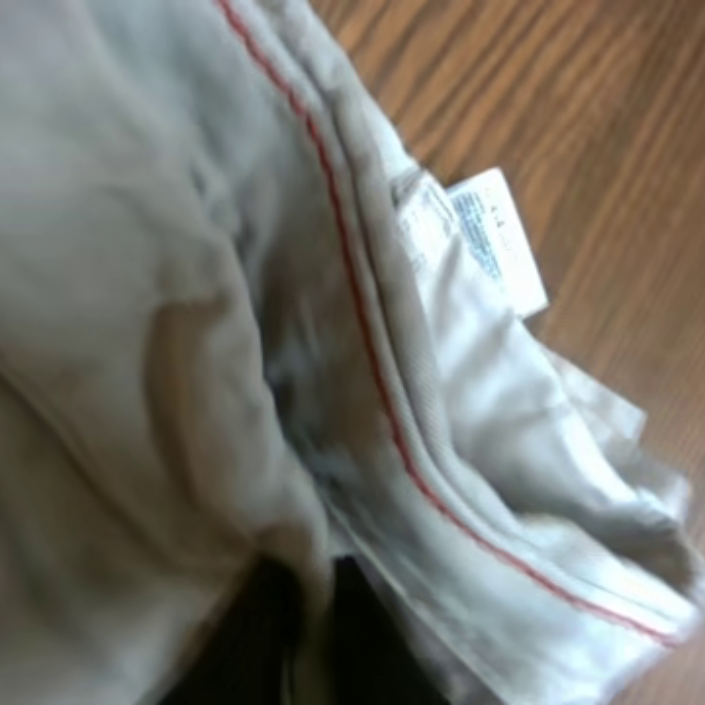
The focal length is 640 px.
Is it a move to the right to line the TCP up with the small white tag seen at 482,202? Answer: yes
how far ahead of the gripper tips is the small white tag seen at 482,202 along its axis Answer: 9.5 cm
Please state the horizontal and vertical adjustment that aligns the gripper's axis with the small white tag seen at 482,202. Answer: right 4.5 cm, up 3.5 cm
